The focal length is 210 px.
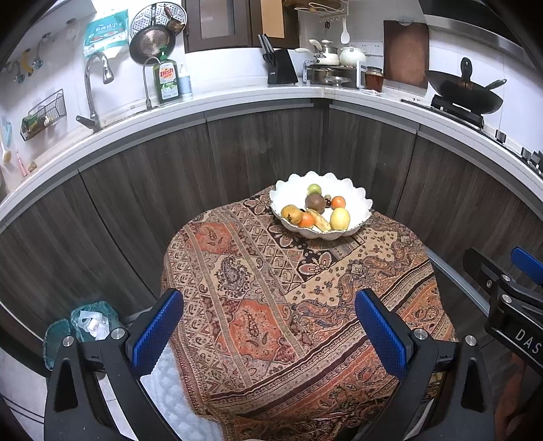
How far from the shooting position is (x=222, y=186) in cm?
67.0

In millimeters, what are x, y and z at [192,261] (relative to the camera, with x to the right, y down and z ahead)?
(-186, 75, 481)

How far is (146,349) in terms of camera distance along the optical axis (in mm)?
61

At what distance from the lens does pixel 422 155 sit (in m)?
0.434

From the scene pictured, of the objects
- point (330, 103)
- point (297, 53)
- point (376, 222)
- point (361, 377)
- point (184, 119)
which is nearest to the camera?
point (361, 377)

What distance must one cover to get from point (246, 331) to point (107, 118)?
1.096 m

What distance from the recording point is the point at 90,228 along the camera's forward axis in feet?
1.551

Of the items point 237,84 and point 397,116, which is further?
point 237,84

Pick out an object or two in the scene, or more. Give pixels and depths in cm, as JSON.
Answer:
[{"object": "white scalloped bowl", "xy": [320, 217], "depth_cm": 53.1}, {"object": "paisley tablecloth", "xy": [271, 305], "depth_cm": 39.0}]

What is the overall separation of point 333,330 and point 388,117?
57.6 cm

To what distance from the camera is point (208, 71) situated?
824mm

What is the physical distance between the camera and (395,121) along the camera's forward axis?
45.7 centimetres

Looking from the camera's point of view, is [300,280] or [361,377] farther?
[300,280]

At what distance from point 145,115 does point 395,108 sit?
66.0 cm

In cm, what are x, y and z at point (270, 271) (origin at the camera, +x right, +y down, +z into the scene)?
(0.4, 9.1, 45.4)

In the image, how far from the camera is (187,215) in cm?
65.9

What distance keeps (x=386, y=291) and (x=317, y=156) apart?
61.6 cm

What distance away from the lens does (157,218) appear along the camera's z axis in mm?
603
